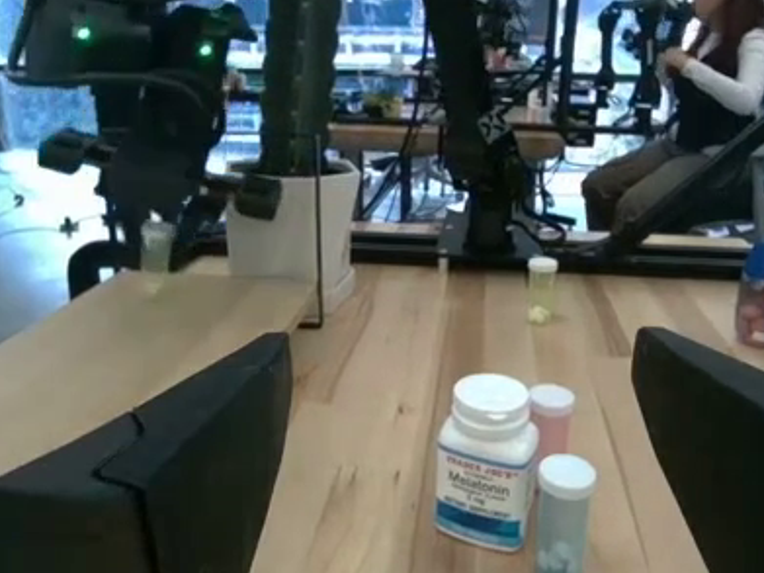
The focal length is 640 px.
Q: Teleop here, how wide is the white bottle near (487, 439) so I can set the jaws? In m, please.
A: About 0.048 m.
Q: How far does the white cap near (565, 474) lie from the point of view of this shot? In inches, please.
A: That's 11.7 in.
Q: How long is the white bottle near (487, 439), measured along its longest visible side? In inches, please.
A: My estimate is 3.6 in.
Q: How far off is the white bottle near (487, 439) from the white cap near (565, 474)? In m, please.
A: approx 0.040 m
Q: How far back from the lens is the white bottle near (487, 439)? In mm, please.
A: Roughly 314 mm.
